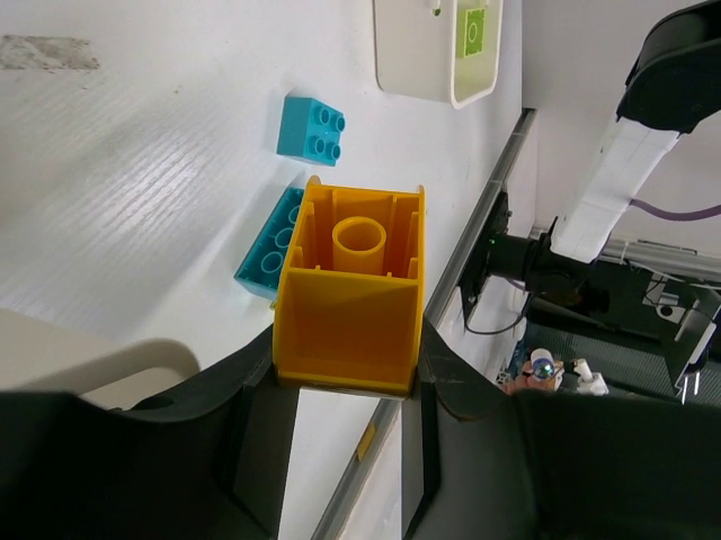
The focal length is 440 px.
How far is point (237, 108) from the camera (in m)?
0.214
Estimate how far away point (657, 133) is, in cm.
38.3
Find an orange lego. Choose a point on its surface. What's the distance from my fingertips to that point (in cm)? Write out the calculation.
Where the fingertips would meet: pixel (342, 323), depth ≈ 14.9 cm
Orange lego: pixel (350, 287), depth ≈ 10.2 cm
Forward = object depth - fingertip depth = 10.2 - 14.9 = -4.7 cm
Right of the fingertips ≈ 0.4 cm
Down from the fingertips ≈ -1.4 cm
Distance = √(forward² + right² + down²) = √((-4.7)² + 0.4² + (-1.4)²) = 4.9 cm
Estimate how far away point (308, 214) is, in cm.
11.9
